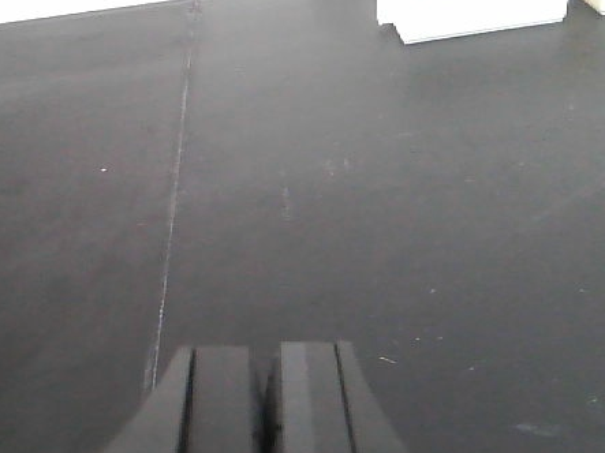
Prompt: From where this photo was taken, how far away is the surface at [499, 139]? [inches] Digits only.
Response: 16.8

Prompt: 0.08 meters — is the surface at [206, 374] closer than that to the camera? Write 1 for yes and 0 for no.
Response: 0

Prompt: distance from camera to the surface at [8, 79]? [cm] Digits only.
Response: 58.9

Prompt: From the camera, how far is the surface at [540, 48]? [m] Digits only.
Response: 0.523

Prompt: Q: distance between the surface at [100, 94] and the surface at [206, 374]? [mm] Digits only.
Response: 489

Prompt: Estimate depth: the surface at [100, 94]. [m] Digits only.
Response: 0.546

